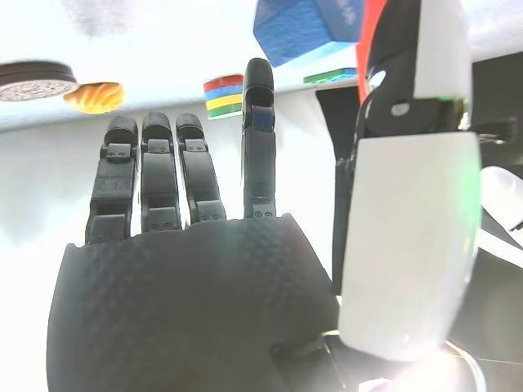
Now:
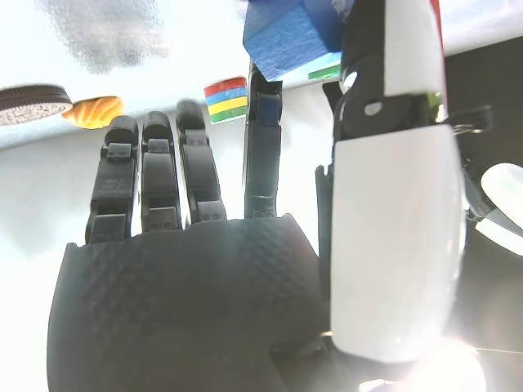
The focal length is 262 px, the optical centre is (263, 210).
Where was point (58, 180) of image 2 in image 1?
[52, 167]
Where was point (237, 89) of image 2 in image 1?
[236, 86]
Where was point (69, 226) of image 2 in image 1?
[62, 216]
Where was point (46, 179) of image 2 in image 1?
[40, 165]
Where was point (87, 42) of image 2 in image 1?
[101, 22]
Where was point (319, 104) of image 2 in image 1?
[312, 110]
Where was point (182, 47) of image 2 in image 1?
[188, 37]
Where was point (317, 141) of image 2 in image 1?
[310, 145]
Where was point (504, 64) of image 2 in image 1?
[490, 83]
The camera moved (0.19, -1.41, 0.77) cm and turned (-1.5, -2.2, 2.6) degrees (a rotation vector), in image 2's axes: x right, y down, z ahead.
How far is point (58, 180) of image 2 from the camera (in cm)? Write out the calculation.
Same point in image 1: (52, 167)
Lens distortion: too large to triangulate
Depth ~ 32.3 cm
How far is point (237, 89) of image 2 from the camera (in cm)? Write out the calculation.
Same point in image 1: (236, 86)
Lens distortion: small
Corrected for the turn = (236, 86) rotated by (1.5, 2.2, -2.6) degrees = (240, 79)
Shift in y = 79 - 89 = -10 px
Pixels from centre = 79 - 210 = -131 px
Depth = (focal length * move down - pixels from centre * move ahead) / shift = (262 * (-1.41) - (-131) * 0.77) / (-10) = (-369.42 - (-100.87)) / (-10) = -268.55 / (-10) = 26.9 cm
